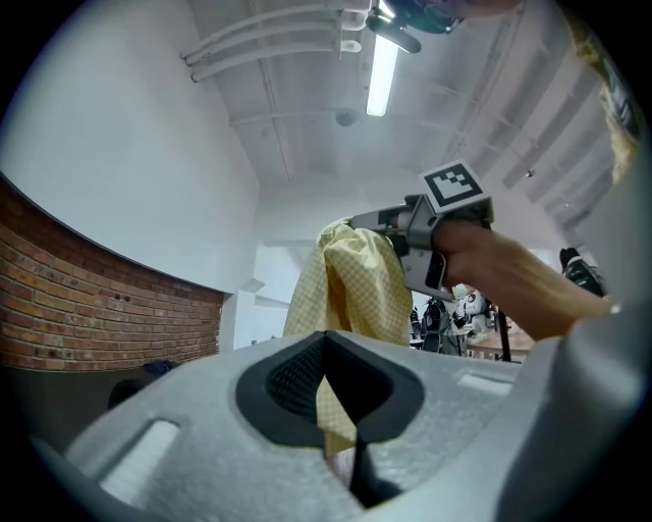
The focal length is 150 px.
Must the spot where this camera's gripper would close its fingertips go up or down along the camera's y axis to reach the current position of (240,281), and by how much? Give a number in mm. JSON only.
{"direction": "down", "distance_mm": 214}

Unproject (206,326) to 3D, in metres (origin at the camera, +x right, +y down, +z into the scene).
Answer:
(-1.197, 0.692, 1.256)

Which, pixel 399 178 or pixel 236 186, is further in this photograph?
pixel 399 178

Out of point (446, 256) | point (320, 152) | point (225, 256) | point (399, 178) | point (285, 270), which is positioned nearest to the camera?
point (446, 256)

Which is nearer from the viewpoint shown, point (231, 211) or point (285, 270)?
point (231, 211)

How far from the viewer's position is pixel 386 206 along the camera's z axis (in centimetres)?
203.0

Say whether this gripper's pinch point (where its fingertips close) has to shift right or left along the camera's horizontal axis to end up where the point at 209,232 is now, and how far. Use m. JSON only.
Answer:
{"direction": "left", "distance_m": 1.044}

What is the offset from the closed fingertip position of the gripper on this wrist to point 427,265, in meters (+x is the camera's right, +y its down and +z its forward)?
(0.096, -0.046, 0.029)

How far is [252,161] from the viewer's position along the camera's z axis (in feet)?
5.737

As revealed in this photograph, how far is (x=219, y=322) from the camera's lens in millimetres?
1465

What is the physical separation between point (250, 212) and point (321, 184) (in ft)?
3.587

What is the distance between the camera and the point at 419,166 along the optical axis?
6.742ft

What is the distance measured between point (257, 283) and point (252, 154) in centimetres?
167.1

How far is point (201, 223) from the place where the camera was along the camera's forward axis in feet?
3.541

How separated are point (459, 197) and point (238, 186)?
2.019m

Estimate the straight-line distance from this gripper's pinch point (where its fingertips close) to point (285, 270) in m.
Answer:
3.625

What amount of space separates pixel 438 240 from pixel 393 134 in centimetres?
231.6

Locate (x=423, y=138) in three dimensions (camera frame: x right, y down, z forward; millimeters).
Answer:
(1350, -1652, 1570)

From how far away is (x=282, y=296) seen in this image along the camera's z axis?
11.043 feet

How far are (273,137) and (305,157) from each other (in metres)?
0.583

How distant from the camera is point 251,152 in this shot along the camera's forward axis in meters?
1.615

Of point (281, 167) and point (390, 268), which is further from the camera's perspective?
point (281, 167)

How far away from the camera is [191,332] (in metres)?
1.043

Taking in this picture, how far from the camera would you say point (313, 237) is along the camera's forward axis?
1908mm

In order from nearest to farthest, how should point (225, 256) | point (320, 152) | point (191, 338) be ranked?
1. point (191, 338)
2. point (225, 256)
3. point (320, 152)

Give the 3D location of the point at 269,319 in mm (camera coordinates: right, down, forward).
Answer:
(-1081, 1198, 2801)

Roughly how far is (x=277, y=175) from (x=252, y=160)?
0.422m
